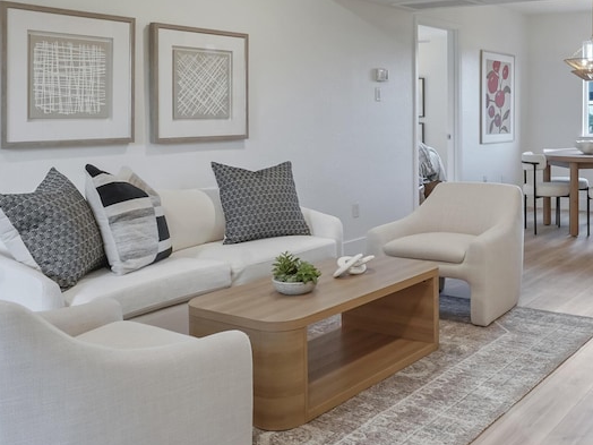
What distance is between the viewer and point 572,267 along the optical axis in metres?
5.77

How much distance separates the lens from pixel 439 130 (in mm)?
8284

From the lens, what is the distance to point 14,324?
188 centimetres

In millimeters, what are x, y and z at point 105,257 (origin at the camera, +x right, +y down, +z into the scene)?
(-920, 166, 3713)

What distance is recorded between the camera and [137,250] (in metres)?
3.68

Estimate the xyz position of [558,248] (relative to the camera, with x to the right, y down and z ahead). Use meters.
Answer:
(2.39, 0.24, 6.61)

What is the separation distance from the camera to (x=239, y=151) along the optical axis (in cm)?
513

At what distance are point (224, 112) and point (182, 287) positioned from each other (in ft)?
5.51

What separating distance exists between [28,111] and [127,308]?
1.22 m

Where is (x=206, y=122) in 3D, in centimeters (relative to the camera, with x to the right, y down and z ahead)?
(-58, -65, 484)

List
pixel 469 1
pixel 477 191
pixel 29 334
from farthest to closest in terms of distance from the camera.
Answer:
pixel 469 1 → pixel 477 191 → pixel 29 334

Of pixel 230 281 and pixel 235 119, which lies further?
pixel 235 119

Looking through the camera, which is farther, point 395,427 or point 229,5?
point 229,5

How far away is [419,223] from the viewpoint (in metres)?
4.79

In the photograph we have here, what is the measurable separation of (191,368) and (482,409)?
1365 mm

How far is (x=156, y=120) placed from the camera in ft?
14.9

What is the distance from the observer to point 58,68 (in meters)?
3.99

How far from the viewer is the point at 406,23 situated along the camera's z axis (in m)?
6.64

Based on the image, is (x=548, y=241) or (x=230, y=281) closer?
(x=230, y=281)

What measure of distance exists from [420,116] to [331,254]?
14.8 feet

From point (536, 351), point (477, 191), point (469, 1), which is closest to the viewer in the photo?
point (536, 351)

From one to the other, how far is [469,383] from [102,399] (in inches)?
72.0

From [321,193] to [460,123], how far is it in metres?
2.96
